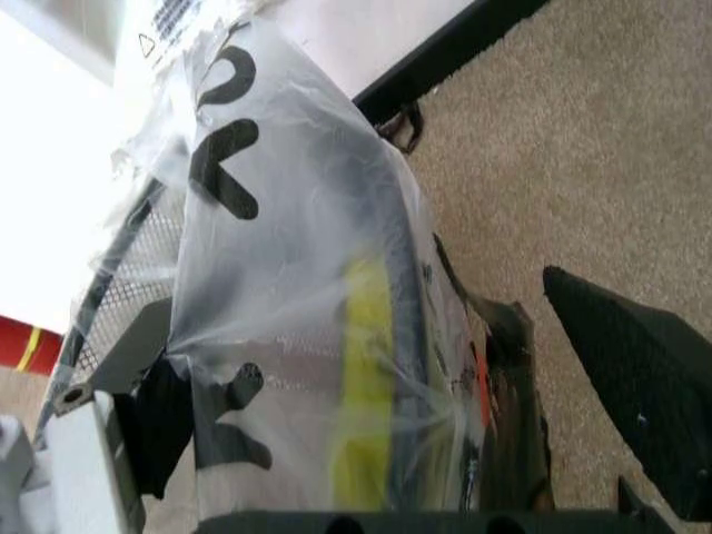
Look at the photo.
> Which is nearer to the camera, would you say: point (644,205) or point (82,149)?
Point (644,205).
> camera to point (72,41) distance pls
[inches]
13.7 inches.
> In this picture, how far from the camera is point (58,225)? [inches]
23.8 inches.
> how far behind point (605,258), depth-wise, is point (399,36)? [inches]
4.2 inches.
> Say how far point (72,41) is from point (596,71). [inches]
20.2 inches.
